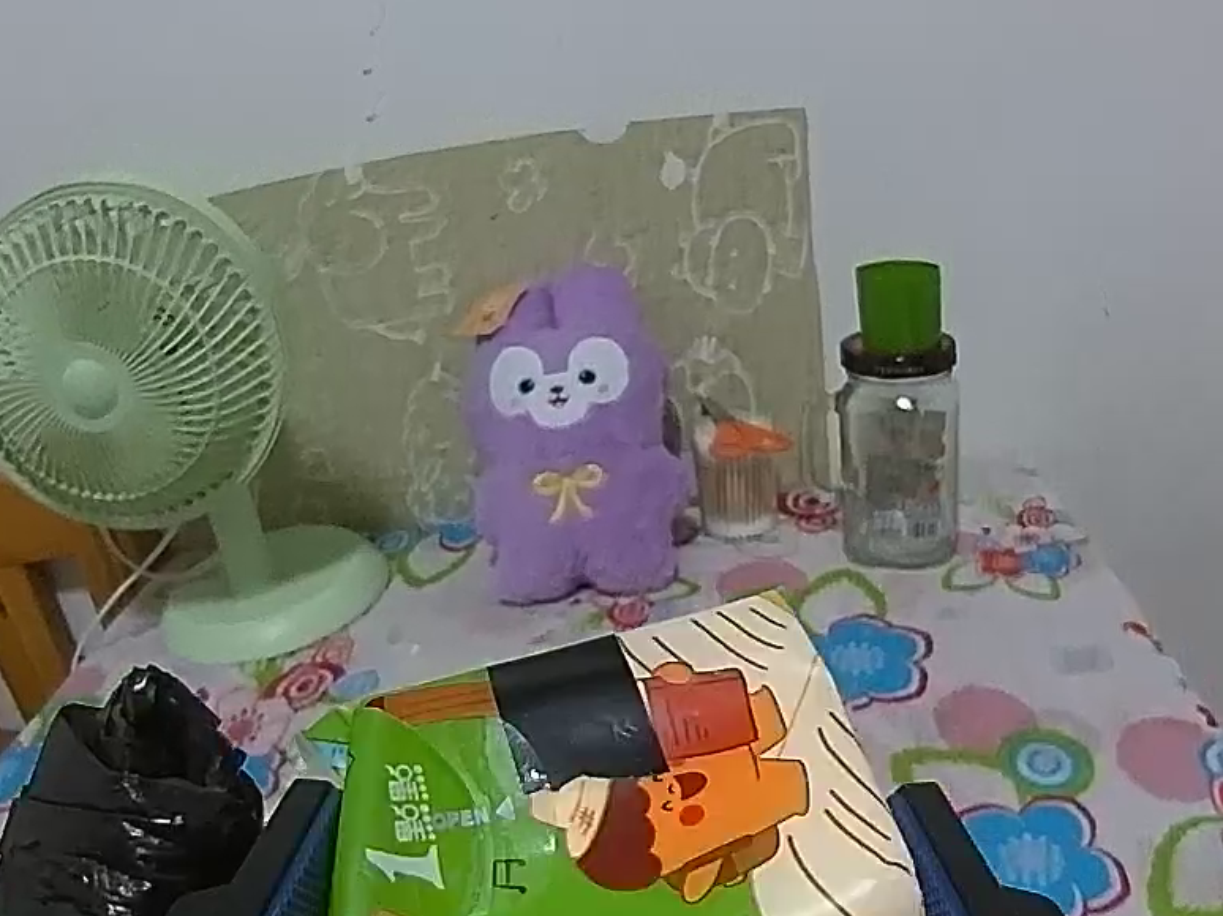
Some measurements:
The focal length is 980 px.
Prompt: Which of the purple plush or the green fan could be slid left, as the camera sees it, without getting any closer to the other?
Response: the green fan

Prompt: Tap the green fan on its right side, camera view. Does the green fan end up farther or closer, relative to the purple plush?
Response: farther

